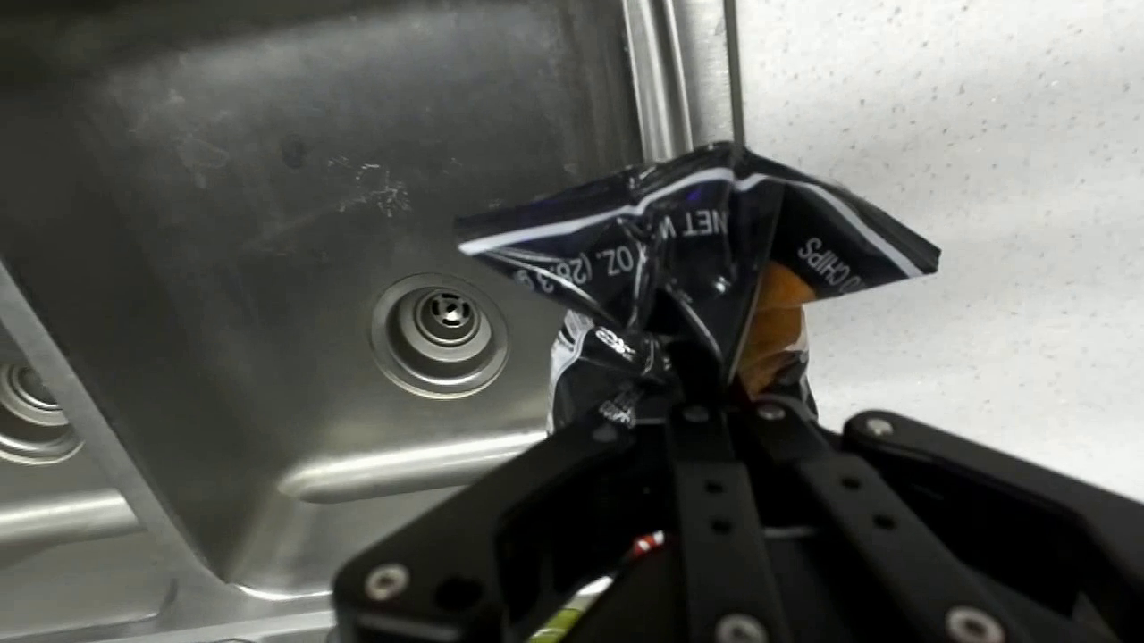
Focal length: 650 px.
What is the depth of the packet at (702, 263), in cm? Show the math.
True size: about 4.8 cm
Edge pixels: (673, 160), (734, 375)
Size in pixels = sqrt((734 - 673)^2 + (375 - 160)^2) = 223 px
Depth = focal length * true size / size in pixels = 650 * 4.8 / 223 = 14.0 cm
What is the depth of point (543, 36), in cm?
42.2
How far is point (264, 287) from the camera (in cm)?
50.7
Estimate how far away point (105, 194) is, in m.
0.442
